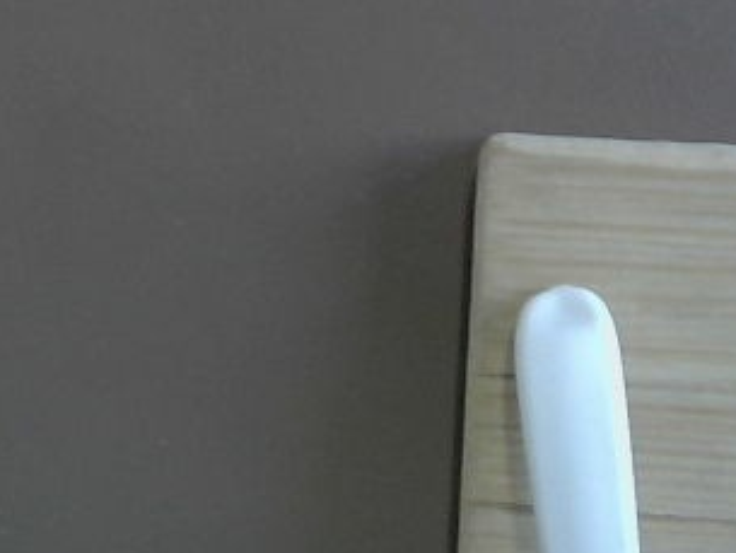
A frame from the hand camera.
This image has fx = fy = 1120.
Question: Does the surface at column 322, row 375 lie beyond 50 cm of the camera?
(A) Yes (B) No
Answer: B

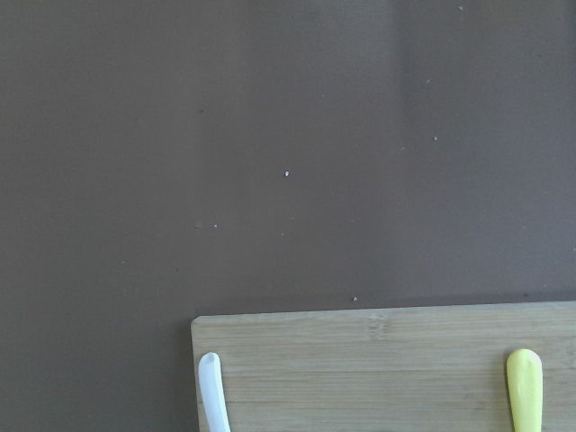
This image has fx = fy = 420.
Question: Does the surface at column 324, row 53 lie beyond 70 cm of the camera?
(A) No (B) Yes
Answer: A

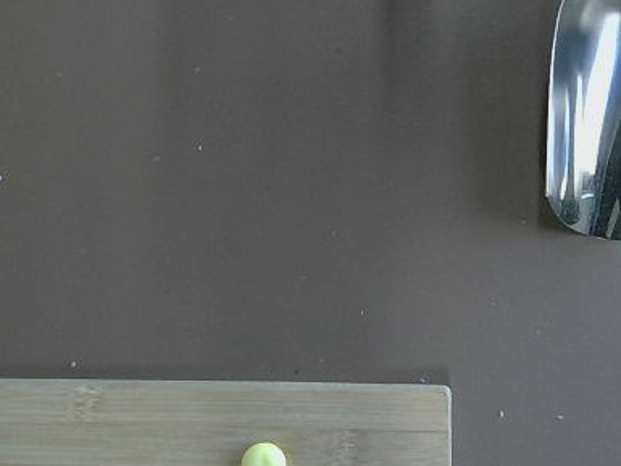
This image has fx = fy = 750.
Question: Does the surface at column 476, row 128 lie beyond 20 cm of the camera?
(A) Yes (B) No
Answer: A

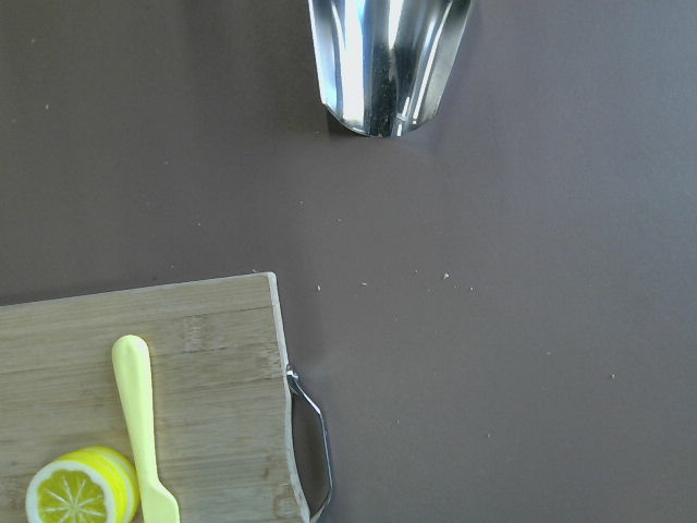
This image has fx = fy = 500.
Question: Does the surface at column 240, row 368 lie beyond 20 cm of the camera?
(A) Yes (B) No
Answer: A

